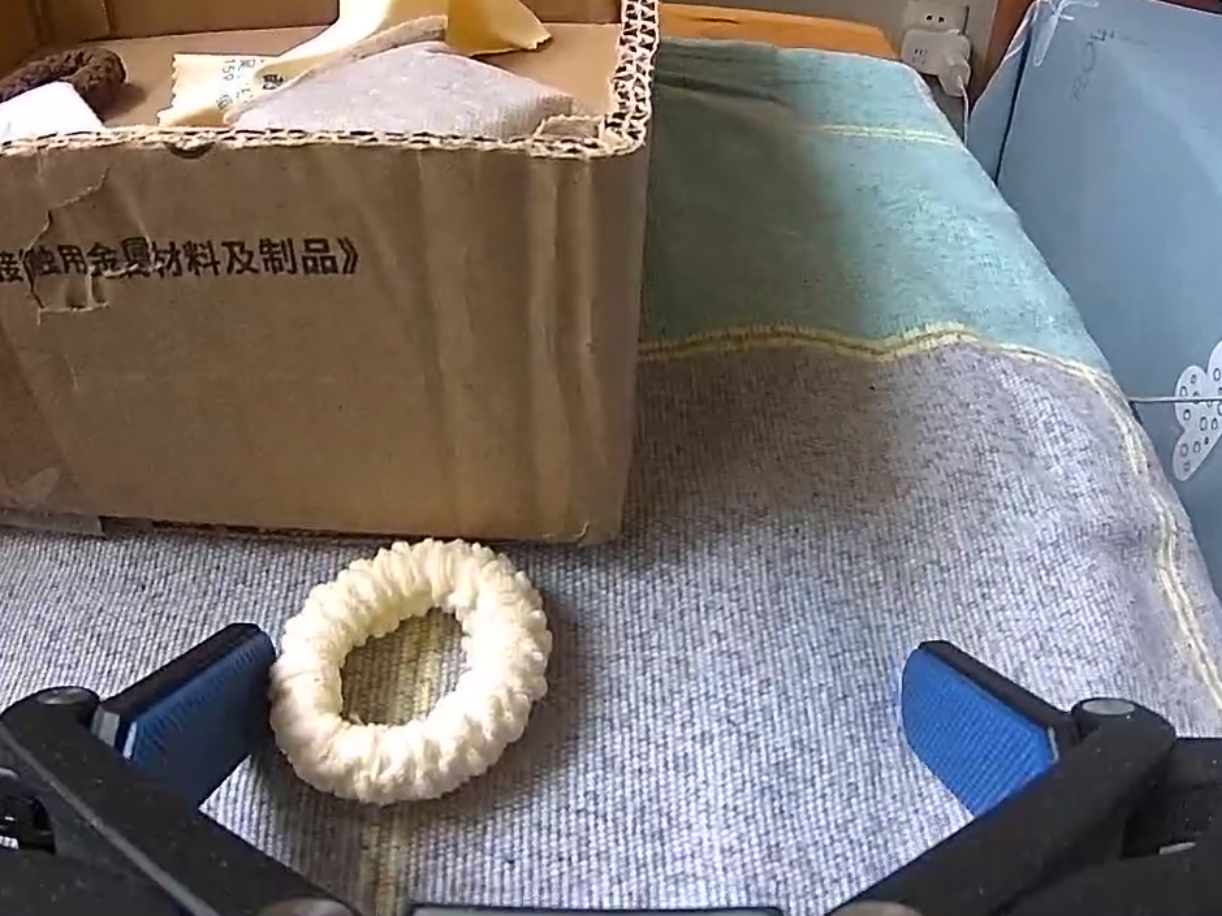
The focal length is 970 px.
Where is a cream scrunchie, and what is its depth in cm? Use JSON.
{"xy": [348, 757], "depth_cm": 12.8}
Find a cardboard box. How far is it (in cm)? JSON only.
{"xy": [217, 329], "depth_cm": 13.3}
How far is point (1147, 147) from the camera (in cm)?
69.0
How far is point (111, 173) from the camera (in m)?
0.115
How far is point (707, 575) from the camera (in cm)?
16.8
